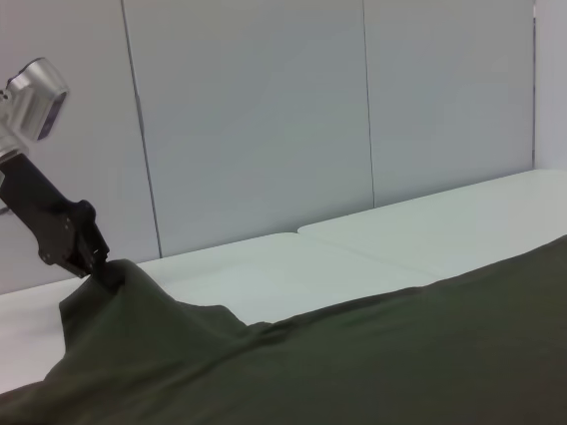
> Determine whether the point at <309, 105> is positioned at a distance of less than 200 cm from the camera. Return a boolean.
true
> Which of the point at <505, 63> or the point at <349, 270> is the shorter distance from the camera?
the point at <349, 270>
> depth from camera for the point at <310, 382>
44.8 cm
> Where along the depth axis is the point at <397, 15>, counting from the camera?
99.1 cm
